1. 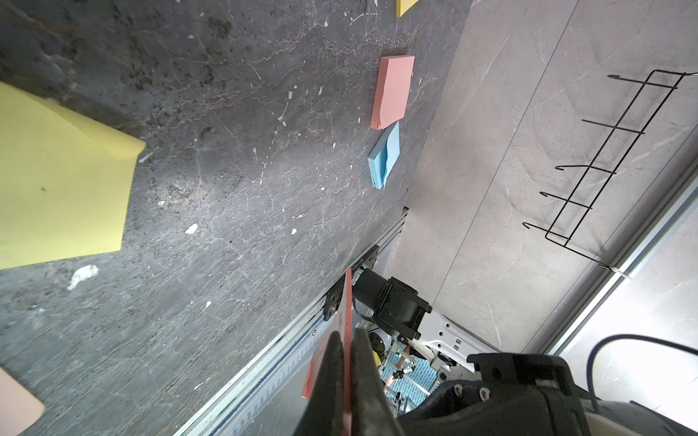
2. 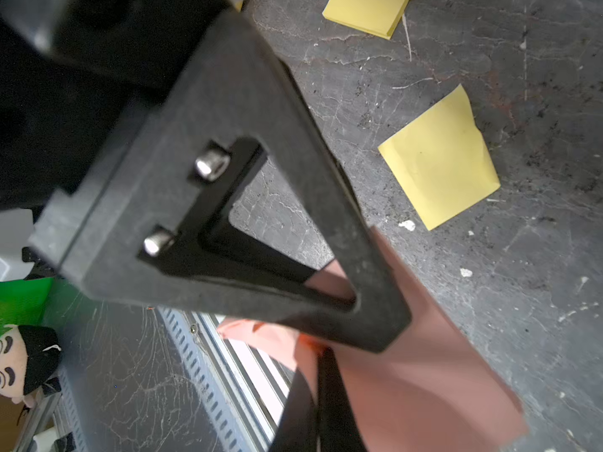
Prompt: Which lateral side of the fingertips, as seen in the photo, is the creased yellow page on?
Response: right

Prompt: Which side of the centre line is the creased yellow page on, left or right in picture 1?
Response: left

